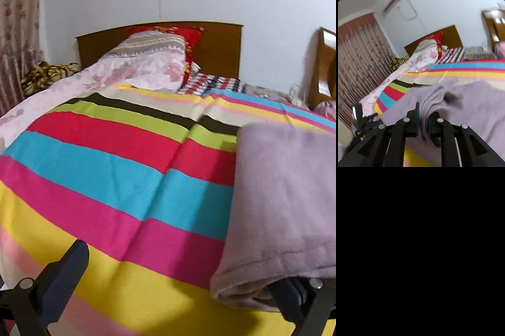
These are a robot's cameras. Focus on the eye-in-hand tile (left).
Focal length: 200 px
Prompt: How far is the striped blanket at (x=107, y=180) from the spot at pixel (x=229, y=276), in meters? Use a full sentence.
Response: Measured in 3D, the distance from the striped blanket at (x=107, y=180) to the spot at pixel (x=229, y=276) is 0.154 meters.

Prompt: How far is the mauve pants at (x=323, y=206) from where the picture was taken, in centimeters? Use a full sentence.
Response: The distance between the lens and the mauve pants at (x=323, y=206) is 9.5 centimeters.

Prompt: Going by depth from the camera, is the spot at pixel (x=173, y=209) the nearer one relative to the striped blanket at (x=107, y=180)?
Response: yes

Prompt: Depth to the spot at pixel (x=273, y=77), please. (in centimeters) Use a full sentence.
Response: In this image, the depth of the spot at pixel (x=273, y=77) is roughly 129.1 centimeters.

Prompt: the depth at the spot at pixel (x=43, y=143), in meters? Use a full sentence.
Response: Measured from the camera, the spot at pixel (x=43, y=143) is 0.261 meters away.

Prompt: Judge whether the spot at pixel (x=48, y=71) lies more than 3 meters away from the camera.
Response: no

